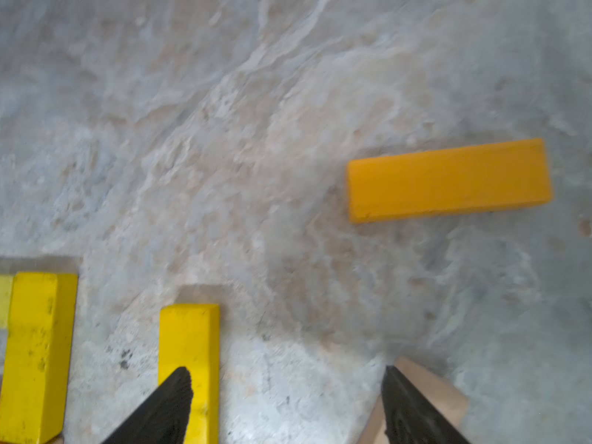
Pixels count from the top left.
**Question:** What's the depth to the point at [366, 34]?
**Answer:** 16.4 centimeters

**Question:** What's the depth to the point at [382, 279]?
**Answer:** 14.2 centimeters

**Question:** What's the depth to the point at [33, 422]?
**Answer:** 12.9 centimeters

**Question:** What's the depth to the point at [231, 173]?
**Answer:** 15.8 centimeters

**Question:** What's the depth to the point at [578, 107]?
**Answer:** 14.9 centimeters

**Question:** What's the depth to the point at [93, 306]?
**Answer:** 15.1 centimeters

